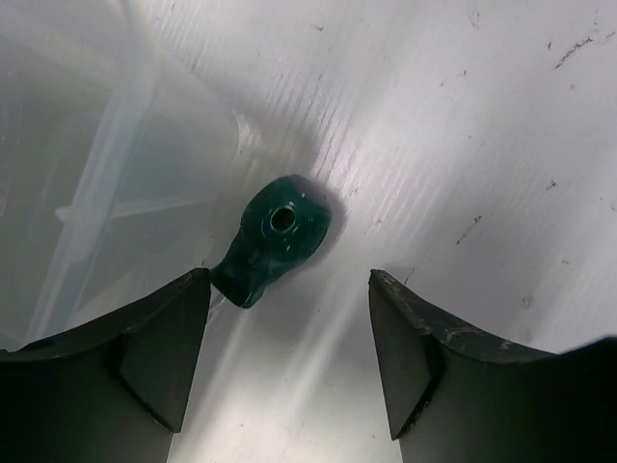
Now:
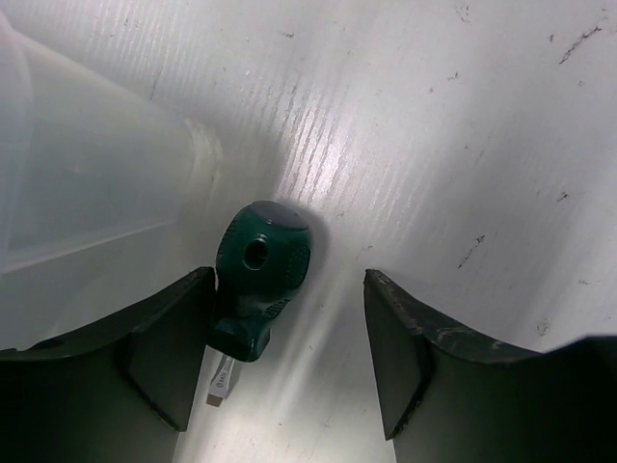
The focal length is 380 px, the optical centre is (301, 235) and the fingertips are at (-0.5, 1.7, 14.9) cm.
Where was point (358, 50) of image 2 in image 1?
[379, 45]
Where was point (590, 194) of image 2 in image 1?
[577, 183]
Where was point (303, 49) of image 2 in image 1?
[330, 42]
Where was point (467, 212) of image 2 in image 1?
[467, 194]
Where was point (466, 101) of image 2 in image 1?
[471, 96]
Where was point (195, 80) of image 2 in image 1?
[231, 63]
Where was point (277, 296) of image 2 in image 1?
[291, 258]
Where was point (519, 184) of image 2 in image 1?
[514, 172]
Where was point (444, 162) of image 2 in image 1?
[450, 149]
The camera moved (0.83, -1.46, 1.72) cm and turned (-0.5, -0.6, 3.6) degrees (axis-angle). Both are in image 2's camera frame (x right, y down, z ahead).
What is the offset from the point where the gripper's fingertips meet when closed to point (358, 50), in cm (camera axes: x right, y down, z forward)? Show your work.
Match in image 1: (379, 45)
Lens distortion: small, but there's too little parallax to triangulate reliably
Depth ≈ 14.0 cm
Right of the camera = (x − centre x) × depth / focal length = (358 − 301) × 14.0 / 380 = 2.1 cm
Down from the camera = (y − centre y) × depth / focal length = (50 − 235) × 14.0 / 380 = -6.8 cm
Offset = (right, down, depth) − fingertips = (2.1, -6.8, 14.0) − (-0.5, 1.7, 14.9) = (2.6, -8.5, -0.9) cm
Between the fingers? no
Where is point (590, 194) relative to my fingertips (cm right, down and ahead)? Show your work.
Match in image 1: (577, 183)
Lens distortion: small
With the camera's turn undone = (577, 183) rotated by (0.5, 0.6, -3.6) degrees = (580, 162)
Disparity in y = 162 − 194 = -32 px
Pixels from centre = 162 − 235 = -73 px
Depth = (focal length × move down − pixels from centre × move ahead) / disparity = (380 × (-1.46) − (-73) × 1.72) / (-32) = (-554.8 − (-125.56)) / (-32) = -429.24 / (-32) = 13.4 cm
Right of the camera ≈ 10.4 cm
Down from the camera ≈ -1.5 cm
Offset = (right, down, depth) − fingertips = (10.4, -1.5, 13.4) − (-0.5, 1.7, 14.9) = (10.9, -3.2, -1.5) cm
Between the fingers? no
